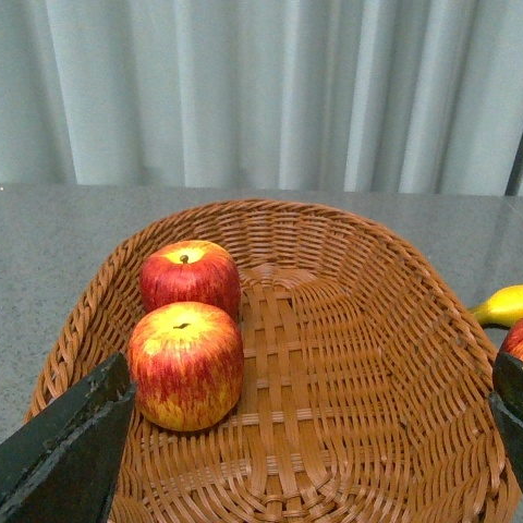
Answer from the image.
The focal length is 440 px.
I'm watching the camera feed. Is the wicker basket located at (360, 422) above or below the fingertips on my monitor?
Below
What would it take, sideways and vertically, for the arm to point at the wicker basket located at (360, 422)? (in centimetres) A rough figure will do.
Right by 5 cm / down by 14 cm
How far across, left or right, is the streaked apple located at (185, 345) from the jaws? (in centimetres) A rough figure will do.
Left by 5 cm
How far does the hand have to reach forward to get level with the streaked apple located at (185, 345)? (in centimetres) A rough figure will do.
Around 10 cm
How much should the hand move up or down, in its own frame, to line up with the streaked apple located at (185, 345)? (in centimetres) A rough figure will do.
Down by 8 cm
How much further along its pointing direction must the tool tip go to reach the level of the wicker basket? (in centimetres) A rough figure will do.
Around 10 cm
